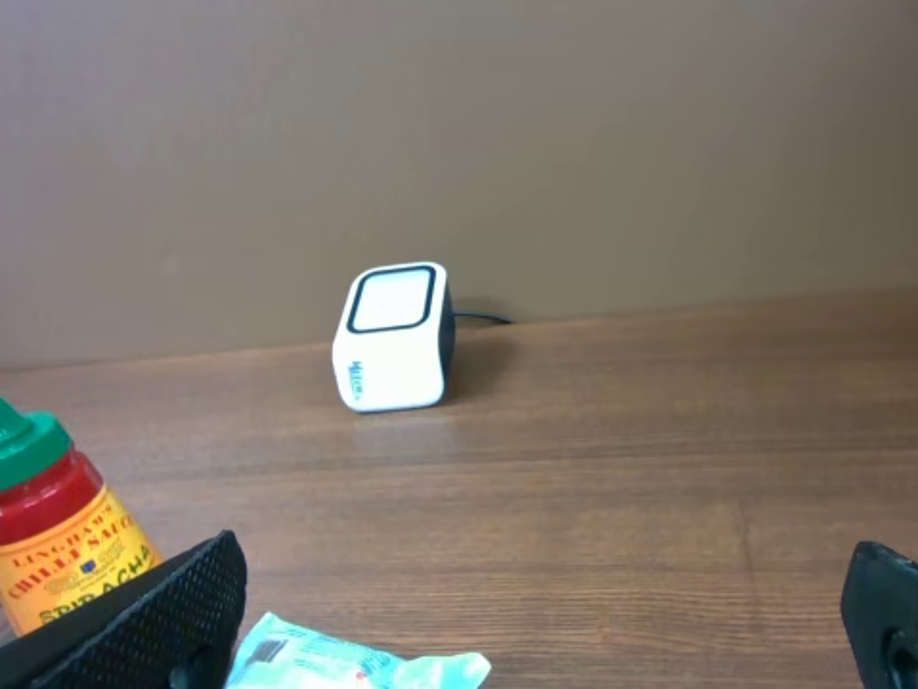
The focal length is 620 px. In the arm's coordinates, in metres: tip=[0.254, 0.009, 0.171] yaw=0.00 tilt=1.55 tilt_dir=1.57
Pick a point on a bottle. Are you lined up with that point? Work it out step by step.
Bottle: at (60, 544)
Going straight down, the gripper lands: below the image
Gap right in the image ≈ -0.196 m
Gap up in the image ≈ 0.105 m
Image right, in the arm's axes = (cos(yaw), sin(yaw)) = (cos(0.00), sin(0.00)) = (1.000, 0.000)
Image up, in the arm's axes = (-sin(yaw), cos(yaw)) = (0.000, 1.000)
Move = gap right × image right + gap up × image up = -0.196 × (1.000, 0.000) + 0.105 × (0.000, 1.000) = (-0.196, 0.105) m
New position = tip + move = (0.254, 0.009) + (-0.196, 0.105) = (0.058, 0.114) m
Distance to move = √((-0.196)² + 0.105²) = 0.222 m
Lined up (within 0.02 m)? 0.222 ≥ 0.02, so no
